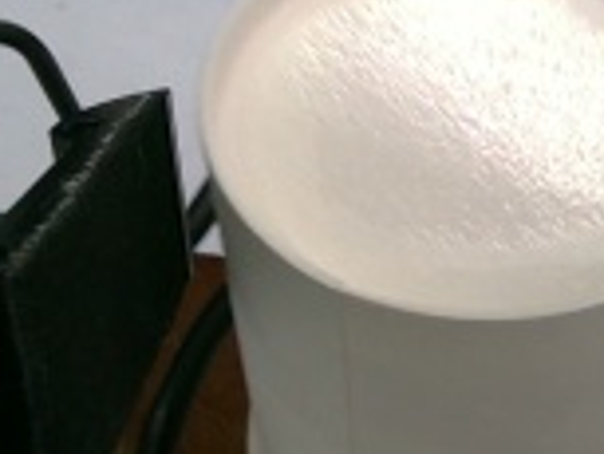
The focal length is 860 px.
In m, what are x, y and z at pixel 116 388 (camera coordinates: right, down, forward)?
(-0.018, 0.016, 0.090)

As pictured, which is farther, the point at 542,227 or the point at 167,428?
the point at 167,428

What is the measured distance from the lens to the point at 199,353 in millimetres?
148

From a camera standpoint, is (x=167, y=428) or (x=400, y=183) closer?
(x=400, y=183)

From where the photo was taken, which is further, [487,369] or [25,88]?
[25,88]

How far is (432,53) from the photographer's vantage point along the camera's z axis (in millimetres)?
93

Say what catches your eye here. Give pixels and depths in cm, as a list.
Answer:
- top cup [483, 112]: 8.8 cm

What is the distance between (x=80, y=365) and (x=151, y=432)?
6.2cm

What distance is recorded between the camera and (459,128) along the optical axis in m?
0.087

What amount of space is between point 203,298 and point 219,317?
0.143 m

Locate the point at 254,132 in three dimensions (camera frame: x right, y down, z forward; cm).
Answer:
(-0.4, -1.0, 8.9)

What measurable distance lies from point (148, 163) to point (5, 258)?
26 mm

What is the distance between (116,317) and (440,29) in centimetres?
4.6

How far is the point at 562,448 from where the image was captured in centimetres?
8.3

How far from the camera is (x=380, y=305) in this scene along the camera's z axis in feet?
0.244

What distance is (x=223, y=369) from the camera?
27.8 cm

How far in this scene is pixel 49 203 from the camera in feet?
0.270

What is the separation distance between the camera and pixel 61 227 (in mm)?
80
